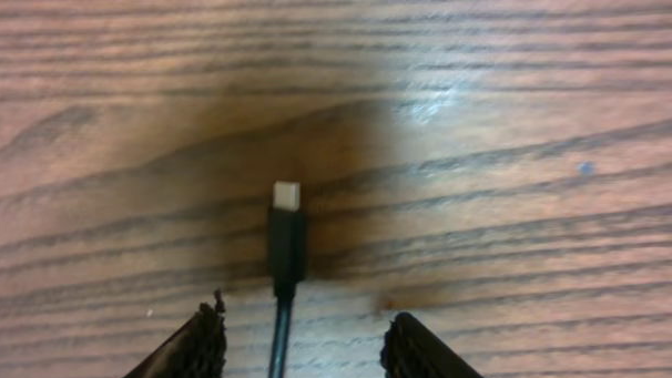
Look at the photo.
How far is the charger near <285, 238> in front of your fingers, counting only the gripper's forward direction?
1.6 cm more.
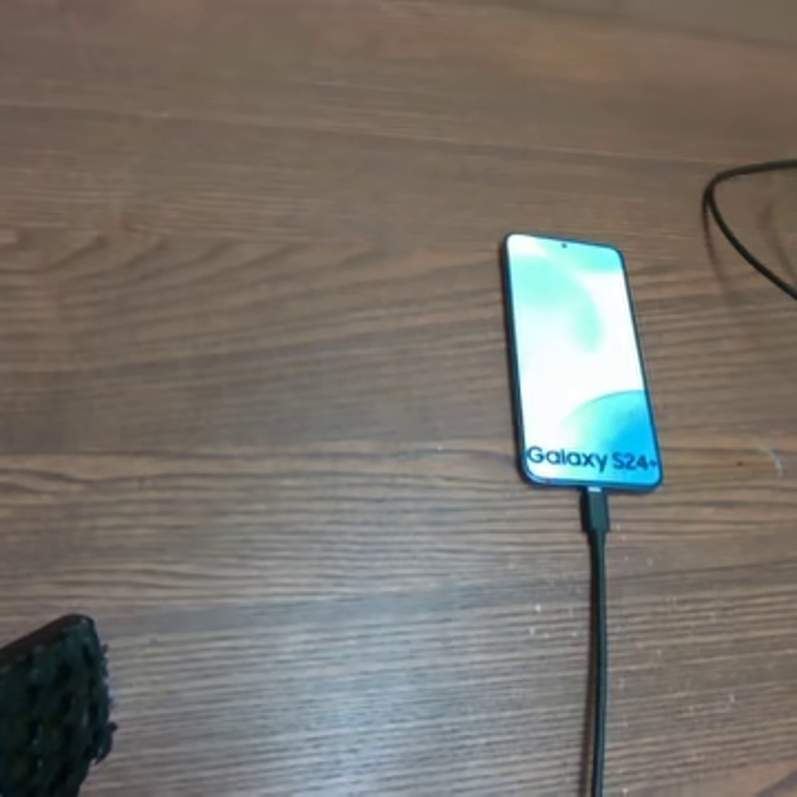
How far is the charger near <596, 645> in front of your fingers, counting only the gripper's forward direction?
17.1 cm more.
